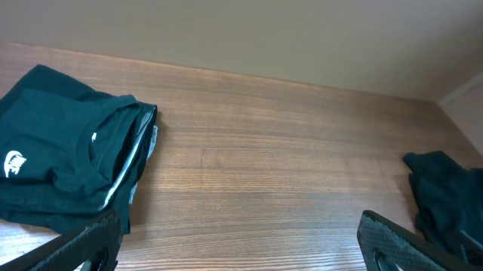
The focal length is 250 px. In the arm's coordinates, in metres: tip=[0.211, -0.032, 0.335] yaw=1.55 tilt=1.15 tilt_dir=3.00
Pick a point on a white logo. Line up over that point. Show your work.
White logo: at (16, 160)
Spot straight below the gripper: below the picture
Error right in the picture ≈ -0.252 m
Error up in the picture ≈ 0.150 m
Picture right, in the arm's axes = (cos(yaw), sin(yaw)) = (cos(1.55), sin(1.55)) = (0.021, 1.000)
Picture up, in the arm's axes = (-sin(yaw), cos(yaw)) = (-1.000, 0.021)
Move = error right × picture right + error up × picture up = -0.252 × (0.021, 1.000) + 0.150 × (-1.000, 0.021) = (-0.155, -0.249) m
New position = tip + move = (0.211, -0.032) + (-0.155, -0.249) = (0.056, -0.281) m
Length of the move = √((-0.155)² + (-0.249)²) = 0.293 m
Lined up to begin with (within 0.02 m)? 0.293 ≥ 0.02, so no
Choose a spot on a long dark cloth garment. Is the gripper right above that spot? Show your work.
Long dark cloth garment: at (76, 130)
Spot straight below the gripper: below the picture
Error right in the picture ≈ -0.202 m
Error up in the picture ≈ 0.215 m
Picture right, in the arm's axes = (cos(yaw), sin(yaw)) = (cos(1.55), sin(1.55)) = (0.021, 1.000)
Picture up, in the arm's axes = (-sin(yaw), cos(yaw)) = (-1.000, 0.021)
Move = error right × picture right + error up × picture up = -0.202 × (0.021, 1.000) + 0.215 × (-1.000, 0.021) = (-0.219, -0.197) m
New position = tip + move = (0.211, -0.032) + (-0.219, -0.197) = (-0.008, -0.229) m
Length of the move = √((-0.219)² + (-0.197)²) = 0.295 m
Lined up (within 0.02 m)? 0.295 ≥ 0.02, so no
